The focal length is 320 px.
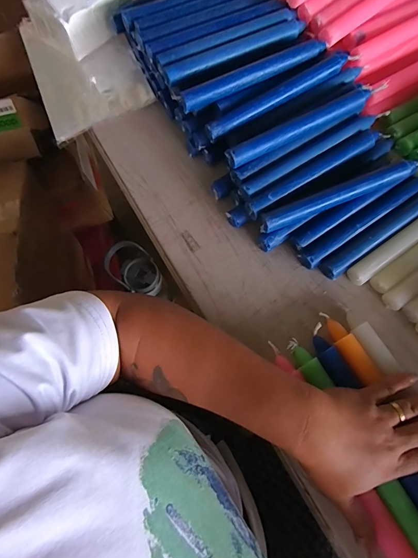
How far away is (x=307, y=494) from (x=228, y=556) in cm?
12.8

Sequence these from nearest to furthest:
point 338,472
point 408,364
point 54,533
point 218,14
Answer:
1. point 54,533
2. point 338,472
3. point 408,364
4. point 218,14

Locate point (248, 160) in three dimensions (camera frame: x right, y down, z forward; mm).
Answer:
(47, -140, 375)

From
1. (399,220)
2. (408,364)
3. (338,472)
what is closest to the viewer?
(338,472)

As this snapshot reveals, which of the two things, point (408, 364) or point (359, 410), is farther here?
point (408, 364)

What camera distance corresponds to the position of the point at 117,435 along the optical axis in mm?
220

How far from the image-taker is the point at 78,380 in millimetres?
244

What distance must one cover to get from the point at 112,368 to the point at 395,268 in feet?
1.05

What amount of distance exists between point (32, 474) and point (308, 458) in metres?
0.20

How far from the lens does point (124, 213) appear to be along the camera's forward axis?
137.1 centimetres

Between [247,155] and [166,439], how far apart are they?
0.994 feet

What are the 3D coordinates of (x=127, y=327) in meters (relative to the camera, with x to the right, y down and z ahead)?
(-0.074, 0.044, 0.293)

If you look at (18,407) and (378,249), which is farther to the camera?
(378,249)

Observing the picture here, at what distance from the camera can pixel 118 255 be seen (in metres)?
0.89

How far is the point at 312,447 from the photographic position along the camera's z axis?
0.846 feet

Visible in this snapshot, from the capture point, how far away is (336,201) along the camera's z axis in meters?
0.36

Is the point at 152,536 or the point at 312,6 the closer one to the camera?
the point at 152,536

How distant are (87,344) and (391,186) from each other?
386 millimetres

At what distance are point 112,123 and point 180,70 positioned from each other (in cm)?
13.0

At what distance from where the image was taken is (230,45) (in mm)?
404

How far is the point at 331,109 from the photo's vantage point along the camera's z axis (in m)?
0.38

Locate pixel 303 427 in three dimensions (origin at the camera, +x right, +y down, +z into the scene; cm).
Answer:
(7.6, 11.9, 25.7)

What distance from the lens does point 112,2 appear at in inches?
18.42
